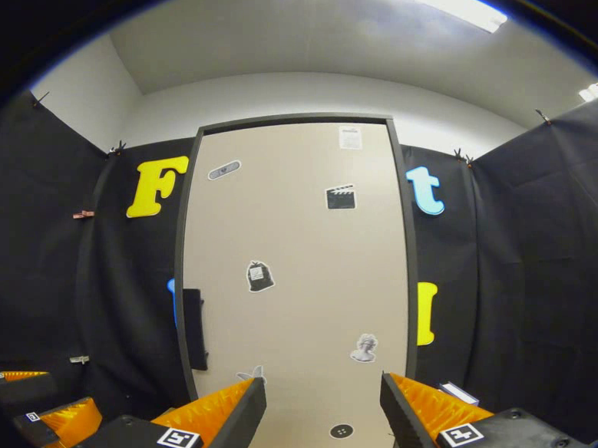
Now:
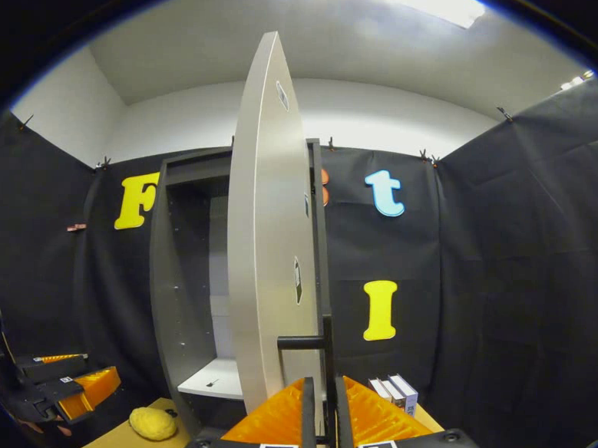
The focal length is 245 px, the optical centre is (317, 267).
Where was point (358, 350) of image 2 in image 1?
hidden
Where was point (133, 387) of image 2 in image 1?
[142, 395]
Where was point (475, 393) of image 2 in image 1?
[509, 399]
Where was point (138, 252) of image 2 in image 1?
[152, 243]
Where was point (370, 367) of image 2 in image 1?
hidden
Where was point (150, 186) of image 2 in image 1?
[170, 171]
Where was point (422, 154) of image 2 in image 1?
[457, 153]
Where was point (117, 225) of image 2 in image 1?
[129, 213]
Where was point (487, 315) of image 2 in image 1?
[526, 319]
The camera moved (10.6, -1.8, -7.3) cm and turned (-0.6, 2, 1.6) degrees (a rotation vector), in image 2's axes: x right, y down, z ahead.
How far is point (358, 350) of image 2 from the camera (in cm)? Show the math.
Match in image 1: hidden, so can't triangulate
Estimated depth ≈ 99.3 cm
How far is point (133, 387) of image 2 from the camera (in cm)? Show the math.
Match in image 1: (142, 395)
Lens distortion: too large to triangulate
Estimated depth ≈ 77.1 cm
